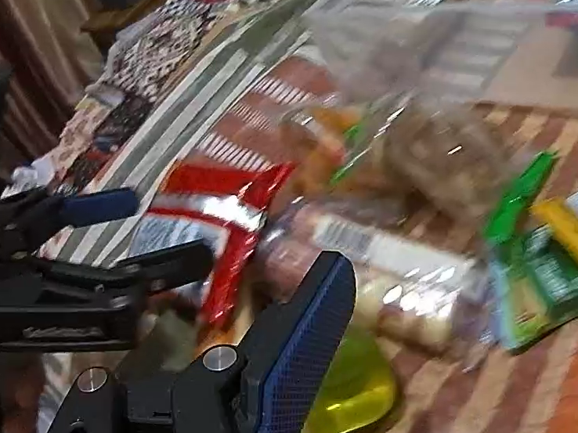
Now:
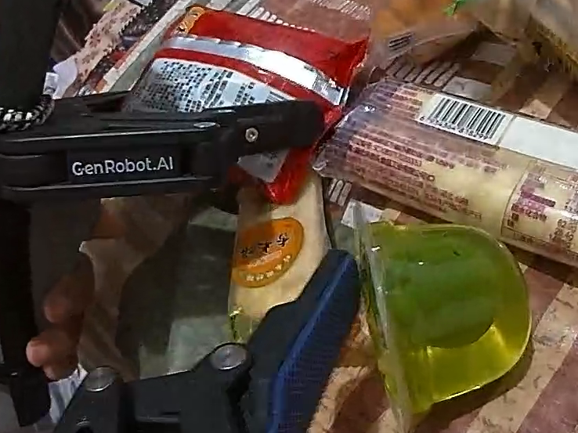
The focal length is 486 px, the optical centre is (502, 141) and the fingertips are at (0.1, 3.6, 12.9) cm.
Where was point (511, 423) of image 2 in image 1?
out of view
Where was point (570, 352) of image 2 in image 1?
[430, 406]
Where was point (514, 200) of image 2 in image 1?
[382, 303]
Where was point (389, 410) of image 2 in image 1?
out of view
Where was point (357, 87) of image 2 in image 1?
[273, 211]
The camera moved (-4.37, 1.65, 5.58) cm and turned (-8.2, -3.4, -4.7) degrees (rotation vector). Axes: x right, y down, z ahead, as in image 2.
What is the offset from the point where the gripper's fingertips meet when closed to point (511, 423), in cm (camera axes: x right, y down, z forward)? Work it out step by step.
Match in image 1: out of view, so can't triangulate
Depth ≈ 11.1 cm
Right of the camera ≈ 0.3 cm
Down from the camera ≈ 7.4 cm
From the fingertips = (right, down, depth) - fingertips = (0.3, 7.4, 11.1) - (0.1, 3.6, 12.9) = (0.2, 3.8, -1.8) cm
Is that point where the fingertips would close? no
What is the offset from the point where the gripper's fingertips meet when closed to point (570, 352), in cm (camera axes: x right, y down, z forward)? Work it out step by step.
Match in image 1: (430, 406)
Lens distortion: too large to triangulate
Depth ≈ 12.3 cm
Right of the camera ≈ 1.9 cm
Down from the camera ≈ 5.8 cm
From the fingertips = (right, down, depth) - fingertips = (1.9, 5.8, 12.3) - (0.1, 3.6, 12.9) = (1.8, 2.2, -0.6) cm
Is that point where the fingertips would close? no
